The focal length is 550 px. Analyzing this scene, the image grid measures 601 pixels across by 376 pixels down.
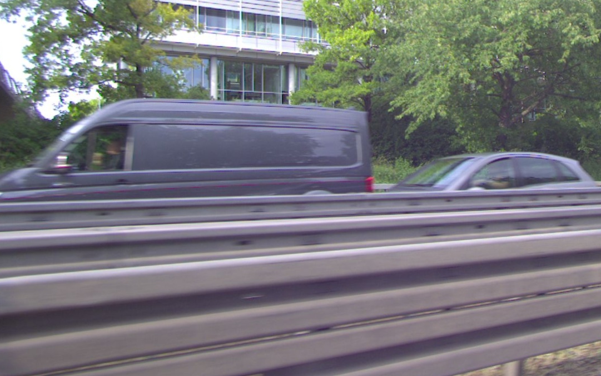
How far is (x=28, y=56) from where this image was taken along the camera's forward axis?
22835 mm

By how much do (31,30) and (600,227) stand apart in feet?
82.4

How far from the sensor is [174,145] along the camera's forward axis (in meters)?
9.73

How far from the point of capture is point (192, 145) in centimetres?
936

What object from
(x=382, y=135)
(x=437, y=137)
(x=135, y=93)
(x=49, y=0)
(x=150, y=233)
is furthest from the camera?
(x=437, y=137)

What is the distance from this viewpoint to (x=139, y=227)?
12.7ft

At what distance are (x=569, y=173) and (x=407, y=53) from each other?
12.1 metres

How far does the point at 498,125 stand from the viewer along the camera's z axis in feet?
68.6

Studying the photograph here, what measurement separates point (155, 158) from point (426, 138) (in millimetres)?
20913

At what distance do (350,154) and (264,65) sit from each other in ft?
98.9

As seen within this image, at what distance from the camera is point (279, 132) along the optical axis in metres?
9.91

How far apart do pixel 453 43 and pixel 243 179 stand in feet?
39.3

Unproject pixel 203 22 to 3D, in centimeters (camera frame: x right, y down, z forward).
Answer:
(-482, -802, 2800)

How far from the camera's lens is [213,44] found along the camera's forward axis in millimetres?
34952

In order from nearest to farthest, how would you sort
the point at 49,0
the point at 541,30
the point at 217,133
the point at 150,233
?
the point at 150,233
the point at 217,133
the point at 541,30
the point at 49,0

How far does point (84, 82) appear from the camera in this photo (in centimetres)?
2428

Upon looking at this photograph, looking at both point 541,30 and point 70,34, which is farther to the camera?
point 70,34

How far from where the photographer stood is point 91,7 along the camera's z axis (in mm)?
24908

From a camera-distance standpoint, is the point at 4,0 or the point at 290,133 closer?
the point at 290,133

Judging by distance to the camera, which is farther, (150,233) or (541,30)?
(541,30)

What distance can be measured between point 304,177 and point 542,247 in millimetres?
7312

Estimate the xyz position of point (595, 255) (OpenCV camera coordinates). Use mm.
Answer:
(1759, 394, 3091)

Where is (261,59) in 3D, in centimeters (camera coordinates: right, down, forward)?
(-256, -830, 3692)
